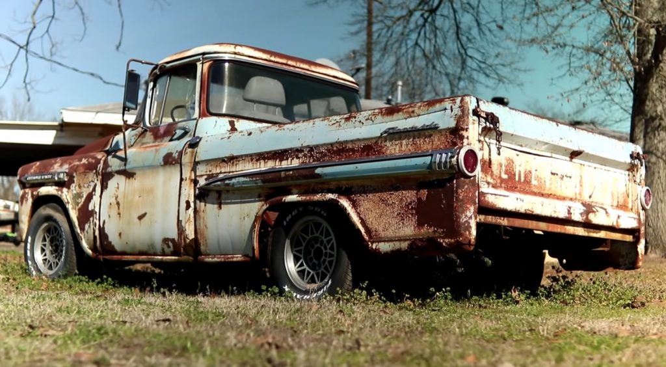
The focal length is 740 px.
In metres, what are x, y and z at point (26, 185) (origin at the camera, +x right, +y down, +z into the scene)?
(-3.56, 0.03, 8.55)

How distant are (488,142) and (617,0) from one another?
7.66 meters

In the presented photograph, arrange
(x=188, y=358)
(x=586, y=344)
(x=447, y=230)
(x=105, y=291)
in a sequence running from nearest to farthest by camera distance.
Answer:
(x=188, y=358)
(x=586, y=344)
(x=447, y=230)
(x=105, y=291)

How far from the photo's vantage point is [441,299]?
547cm

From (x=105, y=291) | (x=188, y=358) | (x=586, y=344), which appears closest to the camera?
(x=188, y=358)

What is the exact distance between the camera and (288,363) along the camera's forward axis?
3.05 metres

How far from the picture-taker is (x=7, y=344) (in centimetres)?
353

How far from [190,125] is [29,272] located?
3.25m

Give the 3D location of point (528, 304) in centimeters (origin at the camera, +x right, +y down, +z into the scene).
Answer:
(154, 95, 578)

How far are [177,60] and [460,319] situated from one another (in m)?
3.93

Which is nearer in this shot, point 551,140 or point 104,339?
point 104,339

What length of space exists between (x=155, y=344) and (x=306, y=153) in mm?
2331

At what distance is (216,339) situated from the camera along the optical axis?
354 centimetres

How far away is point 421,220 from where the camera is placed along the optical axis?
4.82 m

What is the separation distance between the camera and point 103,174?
737 cm

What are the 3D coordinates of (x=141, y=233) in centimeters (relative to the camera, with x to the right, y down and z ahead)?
(-177, 46, 678)

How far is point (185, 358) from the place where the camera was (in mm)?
3156

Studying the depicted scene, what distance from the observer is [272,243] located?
577 cm

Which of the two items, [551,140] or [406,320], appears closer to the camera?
[406,320]

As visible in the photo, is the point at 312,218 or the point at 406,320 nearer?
the point at 406,320

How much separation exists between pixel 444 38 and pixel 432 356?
13.9 meters

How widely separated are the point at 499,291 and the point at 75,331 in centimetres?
390

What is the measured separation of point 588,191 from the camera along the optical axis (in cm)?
578
